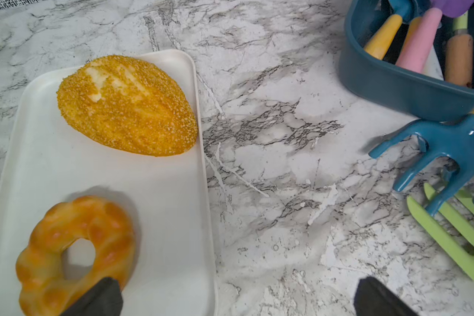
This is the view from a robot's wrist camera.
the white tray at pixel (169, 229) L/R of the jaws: left
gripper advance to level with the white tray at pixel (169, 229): 119mm
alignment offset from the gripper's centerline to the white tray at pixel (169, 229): left 61mm; down 88mm
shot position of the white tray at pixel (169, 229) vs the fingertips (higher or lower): higher
